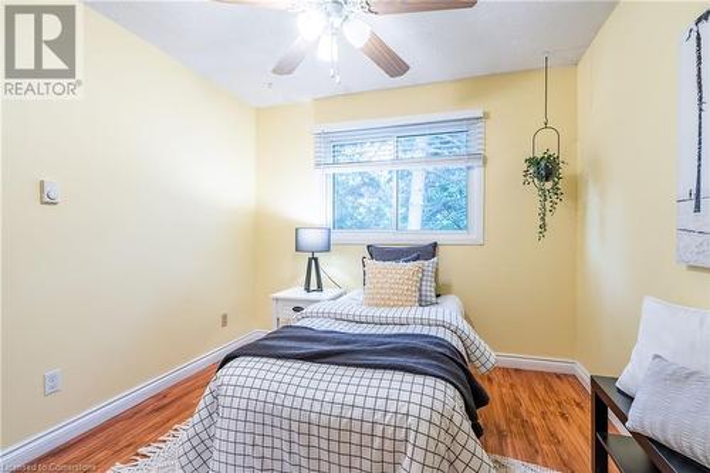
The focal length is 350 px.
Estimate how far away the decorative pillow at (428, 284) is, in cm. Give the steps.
Endpoints: (428, 259), (428, 305)
Physical size ≈ 33.8 cm
Size in pixels = 305 - 259 = 46 px
Distance from the camera = focal length × physical size / size in pixels = 350 × 33.8 / 46 = 257.2 cm
